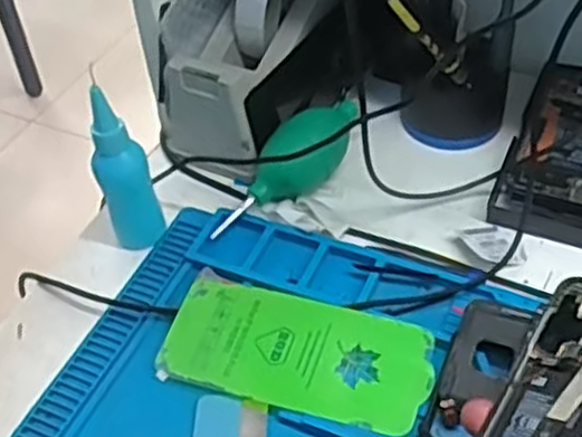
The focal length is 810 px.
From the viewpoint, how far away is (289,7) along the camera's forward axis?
0.611 meters

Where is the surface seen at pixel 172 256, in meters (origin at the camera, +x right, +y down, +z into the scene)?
(-0.081, 0.026, 0.558)

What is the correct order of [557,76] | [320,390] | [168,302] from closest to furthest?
[320,390] → [168,302] → [557,76]

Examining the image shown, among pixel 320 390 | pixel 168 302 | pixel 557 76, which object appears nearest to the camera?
pixel 320 390

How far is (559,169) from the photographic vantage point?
1.826 ft

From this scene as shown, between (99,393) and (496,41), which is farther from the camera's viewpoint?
(496,41)

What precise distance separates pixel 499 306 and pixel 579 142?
0.163 metres

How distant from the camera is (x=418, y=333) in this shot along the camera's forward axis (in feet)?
1.596

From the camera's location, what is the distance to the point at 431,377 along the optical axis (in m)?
0.464

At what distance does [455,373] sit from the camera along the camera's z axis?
1.500 ft

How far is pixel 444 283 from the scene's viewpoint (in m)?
0.518

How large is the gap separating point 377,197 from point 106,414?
0.243m

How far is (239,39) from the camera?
60.6cm

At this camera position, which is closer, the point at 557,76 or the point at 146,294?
the point at 146,294

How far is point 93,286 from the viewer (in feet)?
1.783

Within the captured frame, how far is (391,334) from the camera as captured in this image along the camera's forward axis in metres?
0.487

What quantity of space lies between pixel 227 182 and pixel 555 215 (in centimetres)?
23.4

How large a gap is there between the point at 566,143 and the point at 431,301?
0.165 m

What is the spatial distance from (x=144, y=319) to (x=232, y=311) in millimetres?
58

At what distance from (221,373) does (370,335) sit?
9.2 centimetres

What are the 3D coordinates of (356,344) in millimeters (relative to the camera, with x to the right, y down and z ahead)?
(40, 76, 483)

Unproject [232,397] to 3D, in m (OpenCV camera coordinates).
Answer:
(-0.034, 0.104, 0.472)
